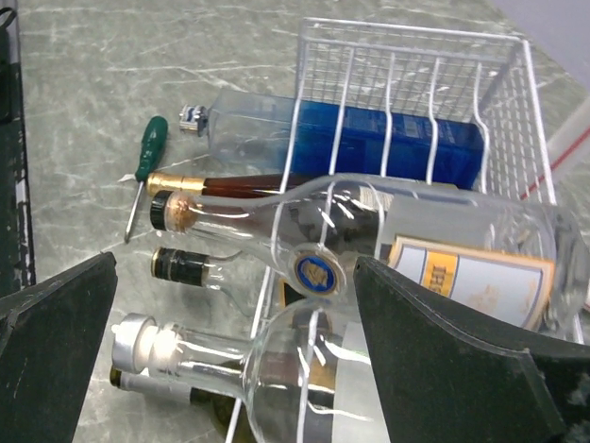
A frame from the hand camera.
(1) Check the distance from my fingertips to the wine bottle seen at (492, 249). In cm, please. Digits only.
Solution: 15.2
